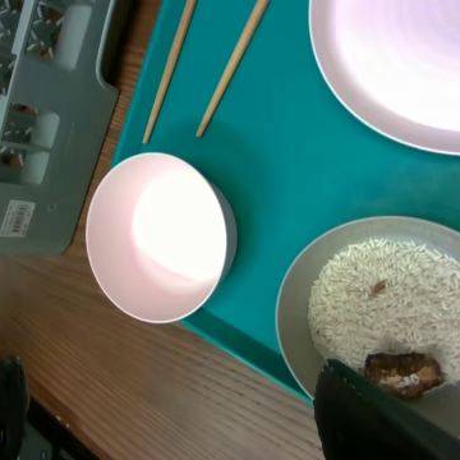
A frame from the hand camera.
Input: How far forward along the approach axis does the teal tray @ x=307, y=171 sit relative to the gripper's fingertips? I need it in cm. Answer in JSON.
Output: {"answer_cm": 20.1}
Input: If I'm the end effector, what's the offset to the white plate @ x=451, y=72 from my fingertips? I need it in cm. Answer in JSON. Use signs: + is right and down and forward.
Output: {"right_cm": 16.0, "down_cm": -5.5, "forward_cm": 17.8}
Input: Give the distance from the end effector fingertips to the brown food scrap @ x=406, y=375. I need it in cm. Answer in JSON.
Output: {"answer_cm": 19.3}
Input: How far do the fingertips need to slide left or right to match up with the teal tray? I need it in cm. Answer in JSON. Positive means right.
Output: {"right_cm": 9.3}
